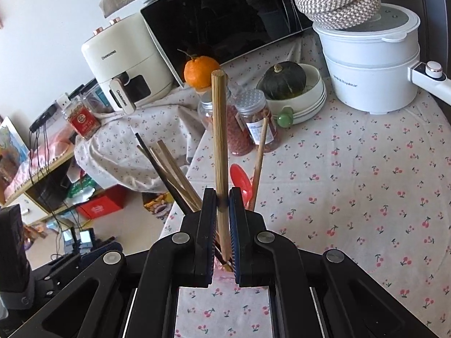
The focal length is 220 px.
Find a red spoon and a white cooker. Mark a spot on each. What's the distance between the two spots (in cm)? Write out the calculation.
Red spoon: pixel (239, 177), depth ≈ 20.6 cm
White cooker: pixel (376, 68), depth ≈ 30.8 cm
Offset across the image ≈ 29.5 cm
Depth offset = 30.8 − 20.6 = 10.2 cm
Distance = √(offset across the image² + depth offset²) = √(29.5² + 10.2²) = 31.2 cm
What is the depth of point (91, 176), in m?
0.749
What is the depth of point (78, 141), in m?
0.728
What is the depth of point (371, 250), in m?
0.223
